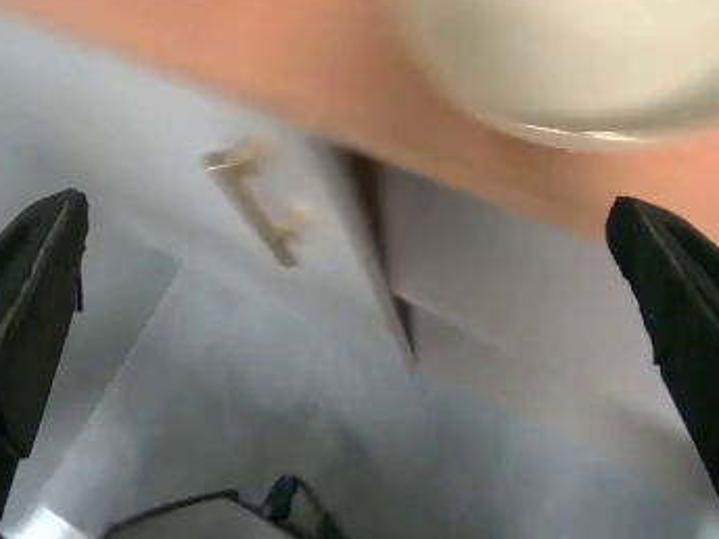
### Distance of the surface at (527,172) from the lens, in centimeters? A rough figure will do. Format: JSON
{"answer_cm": 23}

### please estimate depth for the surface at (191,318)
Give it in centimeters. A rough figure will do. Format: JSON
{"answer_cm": 105}

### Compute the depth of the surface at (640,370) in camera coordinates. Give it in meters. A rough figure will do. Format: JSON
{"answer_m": 0.52}

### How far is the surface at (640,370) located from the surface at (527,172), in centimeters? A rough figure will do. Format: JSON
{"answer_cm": 34}

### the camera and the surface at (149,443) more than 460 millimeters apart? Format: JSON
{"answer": true}

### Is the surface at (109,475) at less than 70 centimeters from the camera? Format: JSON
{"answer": false}

